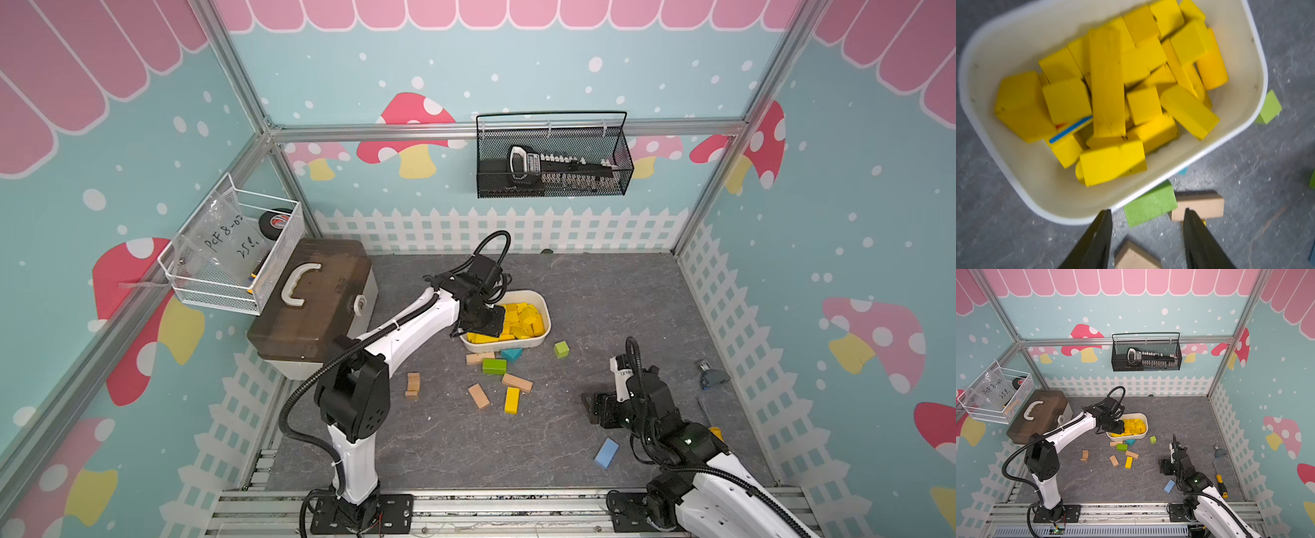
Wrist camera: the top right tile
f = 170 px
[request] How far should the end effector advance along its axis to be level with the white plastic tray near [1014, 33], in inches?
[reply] Roughly 3.2 inches.
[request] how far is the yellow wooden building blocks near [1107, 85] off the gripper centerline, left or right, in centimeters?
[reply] Approximately 3.6 centimeters left.
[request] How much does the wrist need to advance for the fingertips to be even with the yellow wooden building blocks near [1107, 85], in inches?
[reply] Approximately 3.6 inches.
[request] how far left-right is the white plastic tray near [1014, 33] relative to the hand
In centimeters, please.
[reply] Roughly 10.2 centimeters left.
